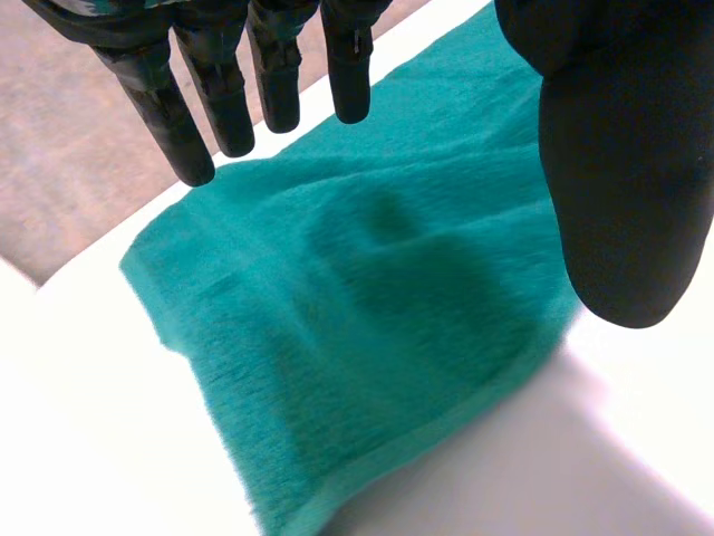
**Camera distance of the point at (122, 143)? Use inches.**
24.6 inches or so.

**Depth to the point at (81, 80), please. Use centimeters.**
Roughly 57.9 centimeters.

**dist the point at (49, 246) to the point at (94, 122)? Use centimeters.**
Just about 19.5 centimeters.

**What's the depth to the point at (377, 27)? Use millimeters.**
I'd say 704 millimeters.

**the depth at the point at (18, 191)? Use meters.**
Approximately 0.600 meters.

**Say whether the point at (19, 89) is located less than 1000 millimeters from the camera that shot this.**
yes

